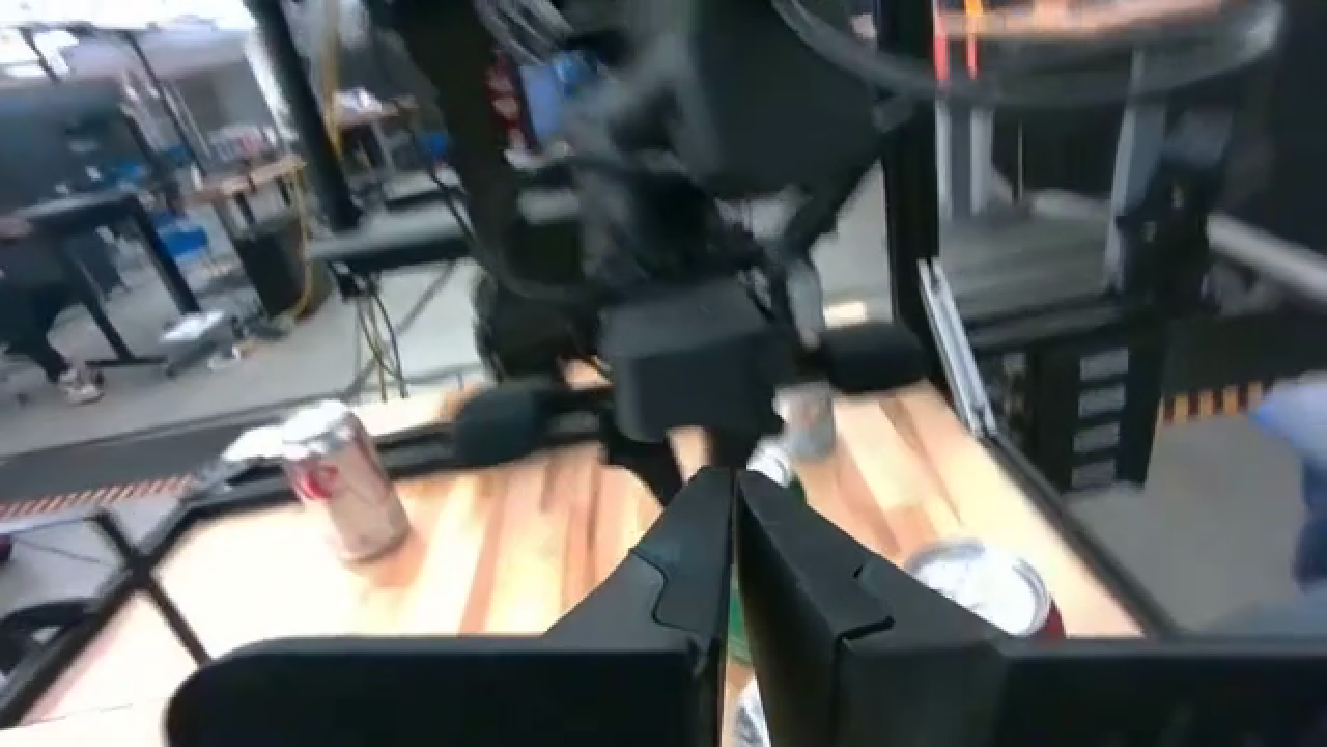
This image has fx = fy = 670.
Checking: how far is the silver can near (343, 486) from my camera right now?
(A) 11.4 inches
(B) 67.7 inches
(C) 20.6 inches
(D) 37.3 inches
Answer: (C) 20.6 inches
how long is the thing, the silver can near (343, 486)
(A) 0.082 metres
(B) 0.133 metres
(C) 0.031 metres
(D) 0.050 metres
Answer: (B) 0.133 metres
